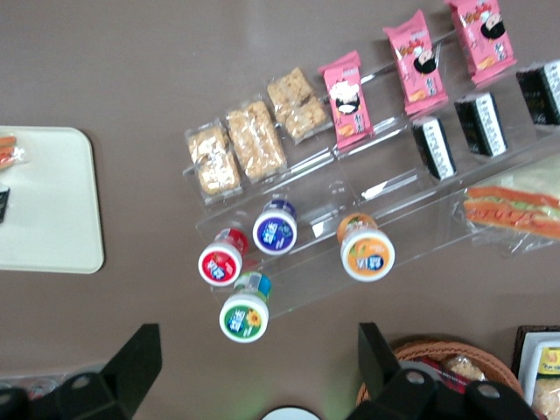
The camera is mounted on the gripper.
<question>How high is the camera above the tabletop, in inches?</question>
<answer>It's 22.3 inches up.</answer>
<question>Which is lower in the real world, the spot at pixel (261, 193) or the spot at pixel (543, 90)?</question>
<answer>It's the spot at pixel (261, 193).</answer>
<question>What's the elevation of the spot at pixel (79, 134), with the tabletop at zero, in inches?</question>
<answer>It's 0.0 inches up.</answer>
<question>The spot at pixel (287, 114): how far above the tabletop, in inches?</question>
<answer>It's 1.5 inches up.</answer>
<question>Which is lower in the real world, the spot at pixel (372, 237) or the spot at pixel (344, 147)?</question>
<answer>The spot at pixel (344, 147) is lower.</answer>
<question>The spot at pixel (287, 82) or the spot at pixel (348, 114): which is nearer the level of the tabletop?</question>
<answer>It's the spot at pixel (287, 82).</answer>
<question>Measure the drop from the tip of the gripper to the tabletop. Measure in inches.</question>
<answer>I'd estimate 16.9 inches.</answer>
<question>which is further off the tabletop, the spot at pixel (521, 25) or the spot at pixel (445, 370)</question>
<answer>The spot at pixel (445, 370) is higher.</answer>
